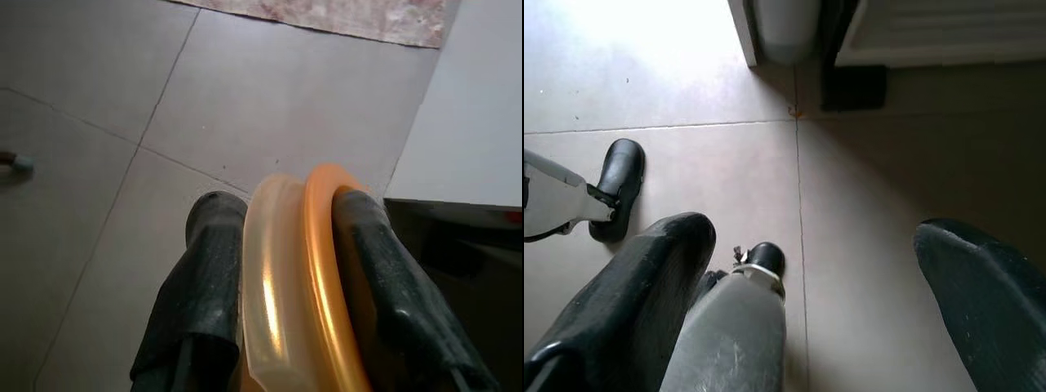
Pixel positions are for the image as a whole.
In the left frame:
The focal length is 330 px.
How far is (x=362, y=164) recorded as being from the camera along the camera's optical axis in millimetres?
707

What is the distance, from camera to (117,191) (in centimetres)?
64.8

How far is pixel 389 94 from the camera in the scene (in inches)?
28.13

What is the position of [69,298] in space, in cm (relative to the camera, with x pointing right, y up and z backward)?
(-40.5, -20.9, -68.6)

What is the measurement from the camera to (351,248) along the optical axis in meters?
0.069

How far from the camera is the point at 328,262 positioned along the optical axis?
6.7 centimetres

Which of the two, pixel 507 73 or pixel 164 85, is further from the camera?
pixel 164 85

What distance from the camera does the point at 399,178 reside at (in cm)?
69.4

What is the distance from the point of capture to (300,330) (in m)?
0.061

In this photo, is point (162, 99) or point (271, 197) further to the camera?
point (162, 99)

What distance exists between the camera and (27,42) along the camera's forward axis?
794 millimetres

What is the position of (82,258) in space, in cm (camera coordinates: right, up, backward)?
(-36.4, -12.0, -66.3)

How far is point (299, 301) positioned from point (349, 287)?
11mm

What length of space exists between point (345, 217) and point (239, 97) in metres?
0.631

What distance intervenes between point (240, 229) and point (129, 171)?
24.83 inches

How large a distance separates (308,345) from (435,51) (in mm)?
839

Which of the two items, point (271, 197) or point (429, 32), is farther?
point (429, 32)

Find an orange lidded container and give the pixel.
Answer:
(297, 278)
